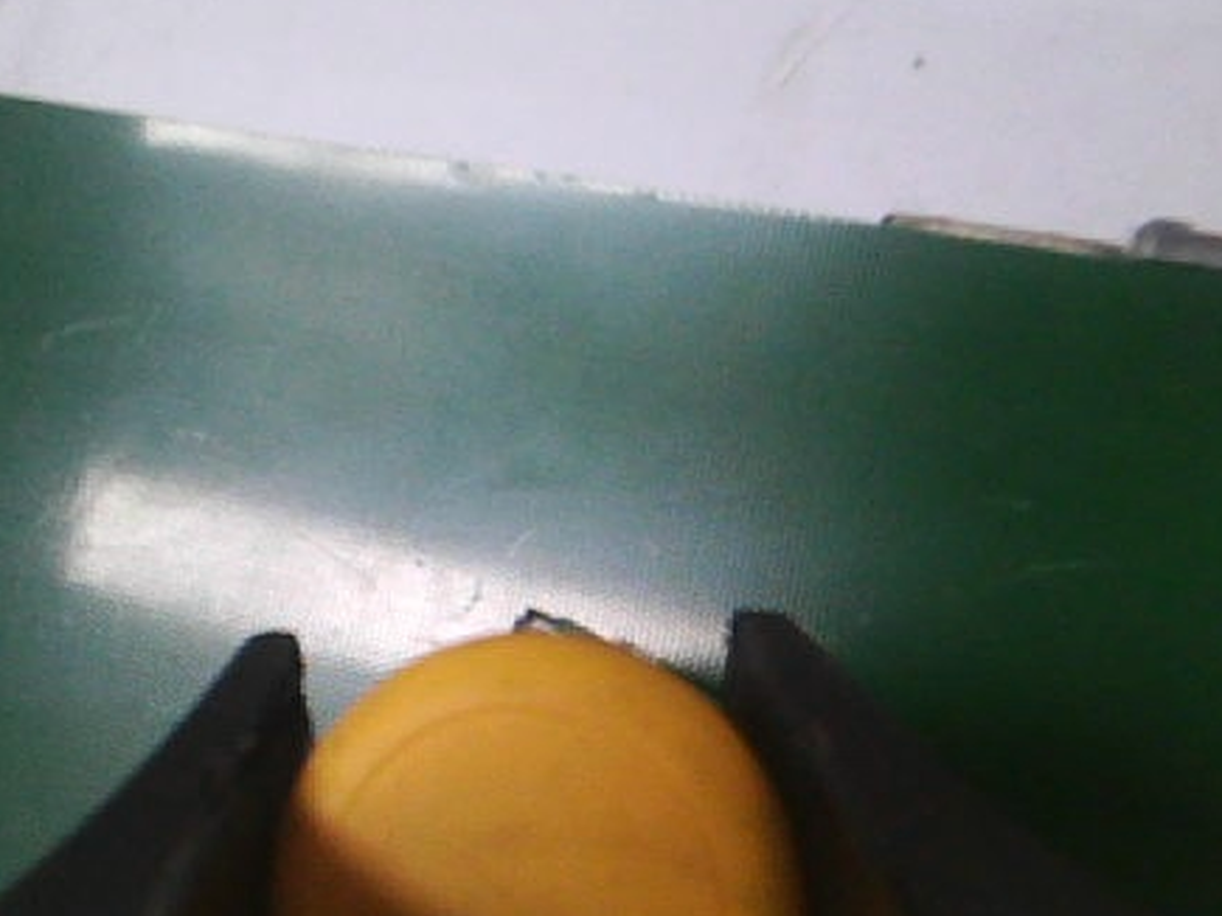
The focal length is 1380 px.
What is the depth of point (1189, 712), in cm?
17.7
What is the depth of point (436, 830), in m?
0.09
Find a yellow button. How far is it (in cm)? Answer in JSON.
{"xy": [535, 858], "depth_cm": 8.9}
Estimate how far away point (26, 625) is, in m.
0.21
